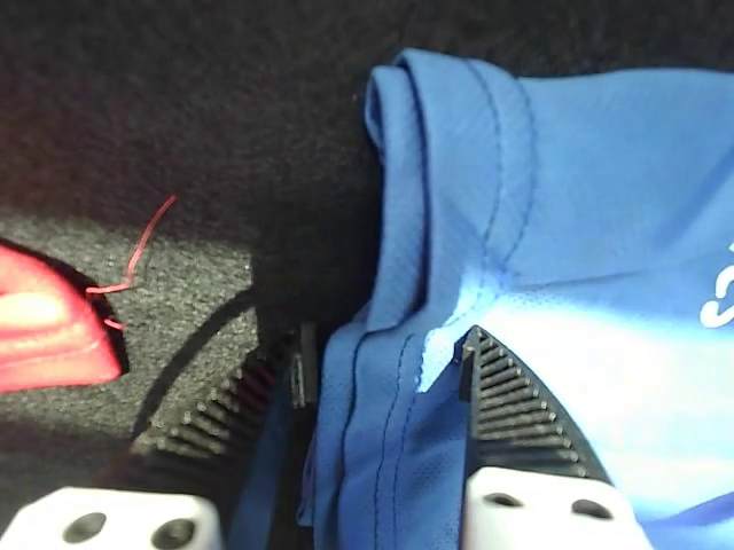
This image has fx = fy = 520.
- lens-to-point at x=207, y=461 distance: 87 mm.
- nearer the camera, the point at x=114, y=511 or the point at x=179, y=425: The point at x=114, y=511.
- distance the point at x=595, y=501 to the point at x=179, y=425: 68 mm.
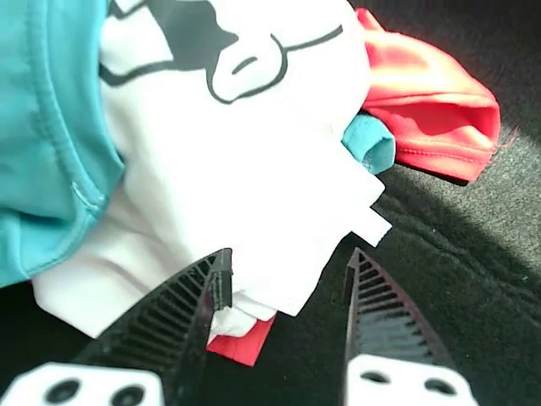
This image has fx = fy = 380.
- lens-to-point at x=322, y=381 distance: 200 mm.
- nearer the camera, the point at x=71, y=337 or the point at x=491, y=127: The point at x=491, y=127.
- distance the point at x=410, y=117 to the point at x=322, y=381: 138 mm.
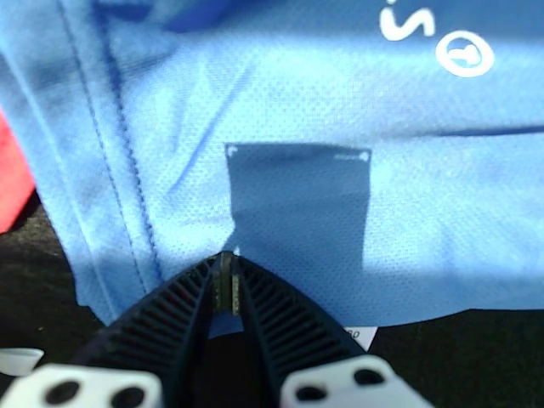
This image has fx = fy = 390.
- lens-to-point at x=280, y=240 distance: 126 mm.
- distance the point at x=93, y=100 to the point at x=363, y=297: 106 mm.
